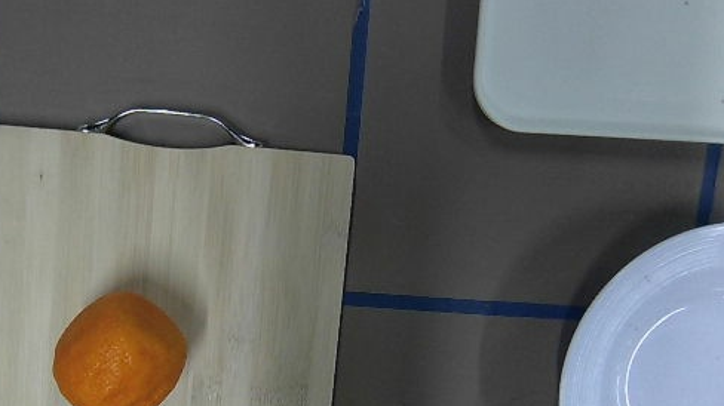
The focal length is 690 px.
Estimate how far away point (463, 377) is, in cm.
47.5
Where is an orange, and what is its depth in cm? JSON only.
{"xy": [122, 350], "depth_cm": 38.9}
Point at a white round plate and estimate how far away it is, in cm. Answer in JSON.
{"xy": [650, 372], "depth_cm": 46.8}
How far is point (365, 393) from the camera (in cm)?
47.4
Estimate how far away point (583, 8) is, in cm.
44.2
